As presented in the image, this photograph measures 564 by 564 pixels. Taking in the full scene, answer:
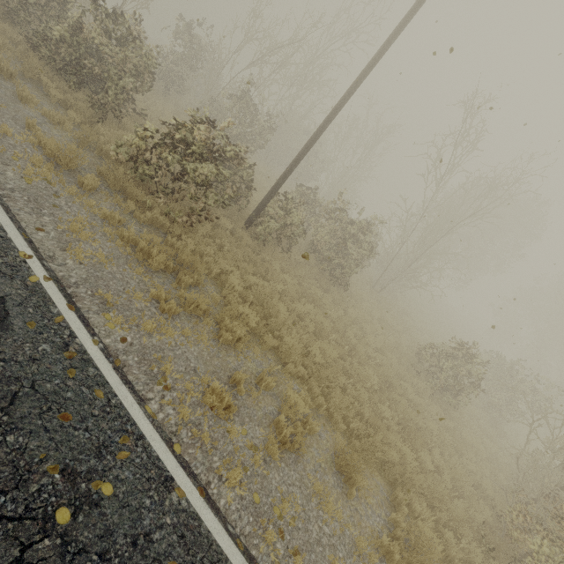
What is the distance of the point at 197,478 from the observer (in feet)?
13.0

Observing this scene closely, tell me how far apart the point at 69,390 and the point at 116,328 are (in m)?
1.37

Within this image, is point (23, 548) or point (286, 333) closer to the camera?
point (23, 548)

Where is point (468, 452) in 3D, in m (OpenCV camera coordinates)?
(6.62, 6.06, 10.02)

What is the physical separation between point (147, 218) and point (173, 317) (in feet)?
10.6

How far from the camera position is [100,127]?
9.38 meters

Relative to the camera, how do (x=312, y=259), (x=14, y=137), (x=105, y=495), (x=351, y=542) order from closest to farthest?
(x=105, y=495), (x=351, y=542), (x=14, y=137), (x=312, y=259)

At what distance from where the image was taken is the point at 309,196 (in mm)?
15852

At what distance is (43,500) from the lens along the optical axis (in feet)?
9.11

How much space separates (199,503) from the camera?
3688 millimetres

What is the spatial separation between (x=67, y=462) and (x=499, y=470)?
48.3ft

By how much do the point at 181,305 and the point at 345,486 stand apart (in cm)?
508

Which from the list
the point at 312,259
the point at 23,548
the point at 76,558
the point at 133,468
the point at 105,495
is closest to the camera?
the point at 23,548

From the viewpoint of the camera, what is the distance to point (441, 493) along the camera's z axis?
22.9 ft

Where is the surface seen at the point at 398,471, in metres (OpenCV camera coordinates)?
(2.85, 4.61, 6.88)

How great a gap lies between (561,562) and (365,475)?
13.8 ft

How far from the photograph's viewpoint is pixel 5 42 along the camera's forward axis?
9.14 m

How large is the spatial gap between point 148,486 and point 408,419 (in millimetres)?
8105

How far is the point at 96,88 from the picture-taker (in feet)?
34.0

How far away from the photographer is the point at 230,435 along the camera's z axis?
4754 millimetres

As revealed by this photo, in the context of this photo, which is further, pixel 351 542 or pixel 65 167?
pixel 65 167

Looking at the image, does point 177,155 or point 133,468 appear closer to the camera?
point 133,468
